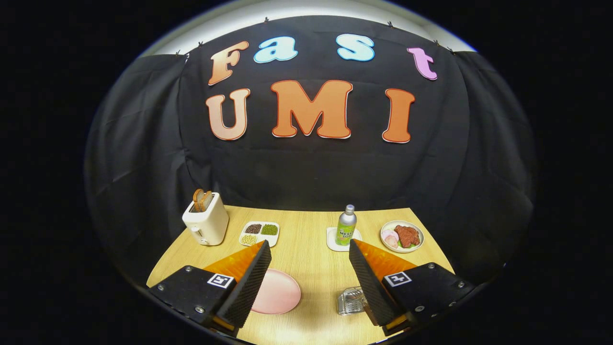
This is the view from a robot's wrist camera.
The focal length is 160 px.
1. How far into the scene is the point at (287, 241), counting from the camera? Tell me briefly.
In camera coordinates, the point at (287, 241) has a depth of 21in.
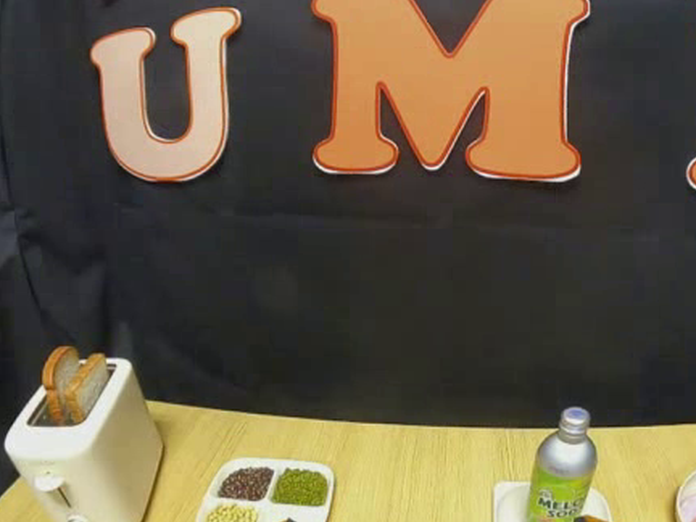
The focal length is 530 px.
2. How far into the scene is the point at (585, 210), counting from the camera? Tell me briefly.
In camera coordinates, the point at (585, 210) has a depth of 24in.
